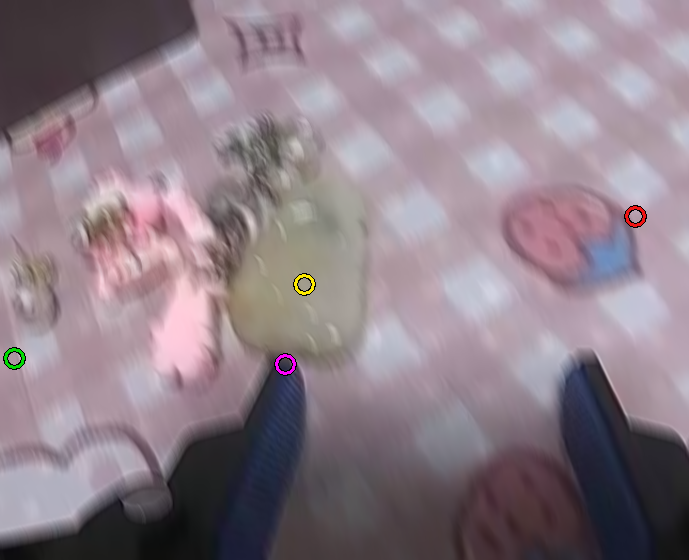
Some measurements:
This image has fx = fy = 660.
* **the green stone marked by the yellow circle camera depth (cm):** 14.0
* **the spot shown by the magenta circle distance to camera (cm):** 12.0
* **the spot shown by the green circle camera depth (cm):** 15.2
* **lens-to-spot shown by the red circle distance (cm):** 14.2
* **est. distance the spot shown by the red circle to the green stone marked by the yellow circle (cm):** 7.7
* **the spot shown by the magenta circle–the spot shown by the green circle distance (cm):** 8.0
